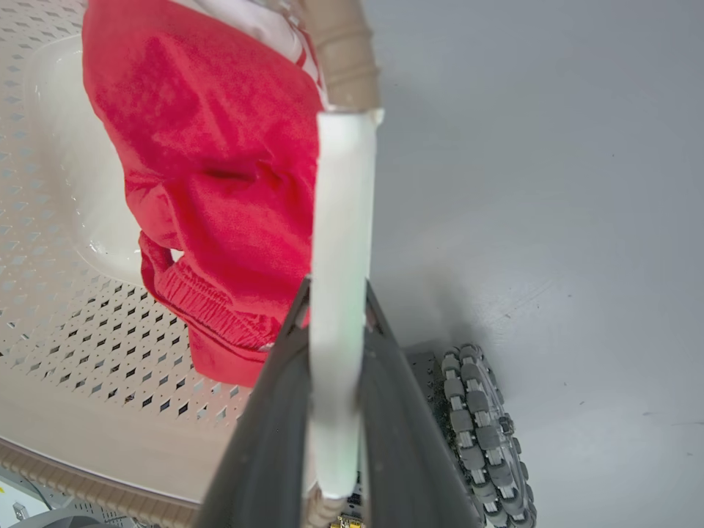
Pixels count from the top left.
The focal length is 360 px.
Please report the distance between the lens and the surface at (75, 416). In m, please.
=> Estimated at 0.197 m.
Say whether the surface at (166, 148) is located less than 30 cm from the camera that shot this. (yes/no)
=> yes
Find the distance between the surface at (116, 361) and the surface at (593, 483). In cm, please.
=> Roughly 62.4 cm in a straight line.
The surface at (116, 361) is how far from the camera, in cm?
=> Its depth is about 23.8 cm.
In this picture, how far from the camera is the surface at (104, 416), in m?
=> Roughly 0.202 m from the viewpoint.
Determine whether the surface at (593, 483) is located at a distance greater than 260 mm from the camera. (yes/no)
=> yes
